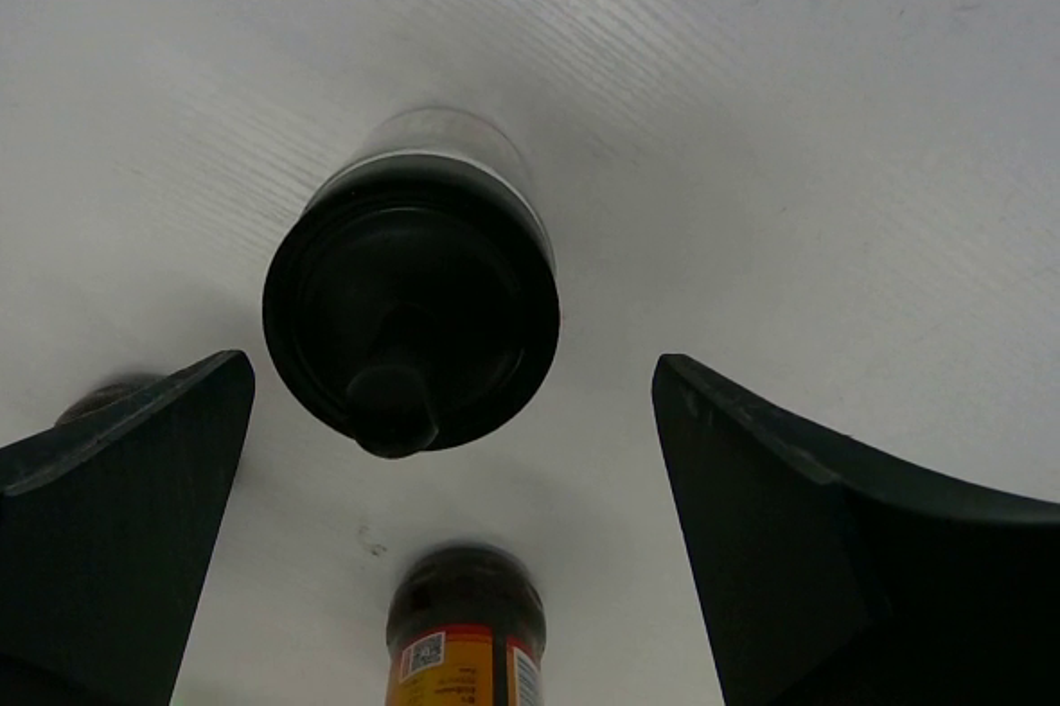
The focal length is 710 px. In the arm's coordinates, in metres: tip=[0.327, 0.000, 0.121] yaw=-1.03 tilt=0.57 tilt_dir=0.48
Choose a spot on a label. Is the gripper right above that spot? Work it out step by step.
Label: pixel (464, 635)
Where the gripper would land: (452, 366)
Error right in the image ~ 0.003 m
Error up in the image ~ -0.136 m
Image right, in the arm's axes = (cos(yaw), sin(yaw)) = (cos(-1.03), sin(-1.03)) = (0.515, -0.857)
Image up, in the arm's axes = (-sin(yaw), cos(yaw)) = (0.857, 0.515)
Move = error right * image right + error up * image up = 0.003 * (0.515, -0.857) + (-0.136) * (0.857, 0.515) = (-0.115, -0.073) m
Target = tip + move = (0.327, 0.000) + (-0.115, -0.073) = (0.212, -0.073) m
Distance to move = sqrt((-0.115)**2 + (-0.073)**2) = 0.136 m
Lined up (within 0.02 m)? 0.136 >= 0.02, so no
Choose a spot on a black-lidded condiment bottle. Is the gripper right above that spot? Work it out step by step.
Black-lidded condiment bottle: pixel (412, 302)
Where the gripper would land: (452, 366)
Error right in the image ~ -0.007 m
Error up in the image ~ 0.017 m
Image right, in the arm's axes = (cos(yaw), sin(yaw)) = (cos(-1.03), sin(-1.03)) = (0.515, -0.857)
Image up, in the arm's axes = (-sin(yaw), cos(yaw)) = (0.857, 0.515)
Move = error right * image right + error up * image up = -0.007 * (0.515, -0.857) + 0.017 * (0.857, 0.515) = (0.011, 0.015) m
Target = tip + move = (0.327, 0.000) + (0.011, 0.015) = (0.338, 0.015) m
Distance to move = sqrt(0.011**2 + 0.015**2) = 0.019 m
Lined up (within 0.02 m)? 0.019 < 0.02, so yes
